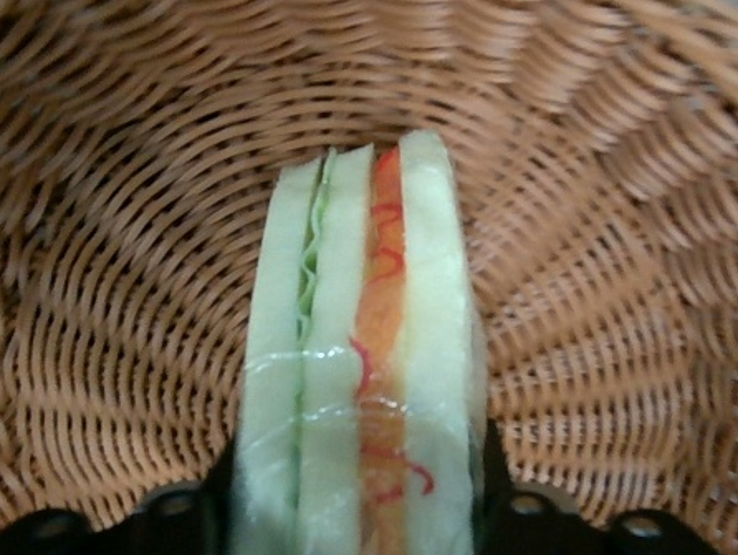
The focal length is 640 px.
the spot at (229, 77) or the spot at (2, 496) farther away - the spot at (2, 496)
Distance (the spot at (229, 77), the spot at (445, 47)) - 61 mm
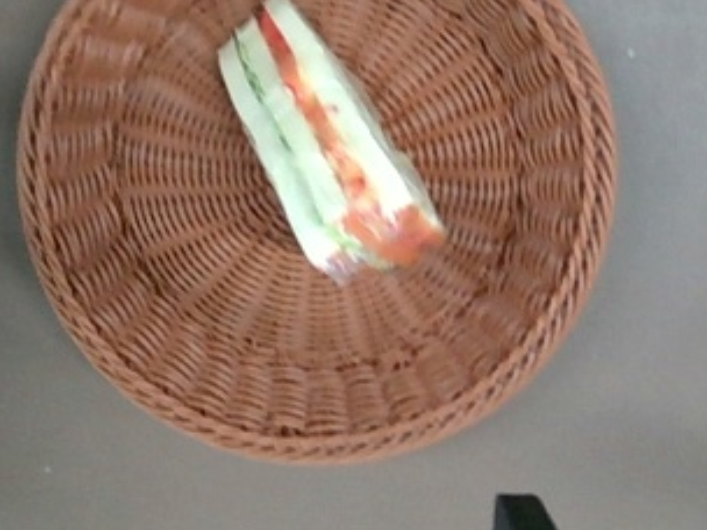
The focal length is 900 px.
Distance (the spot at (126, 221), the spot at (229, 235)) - 58 mm
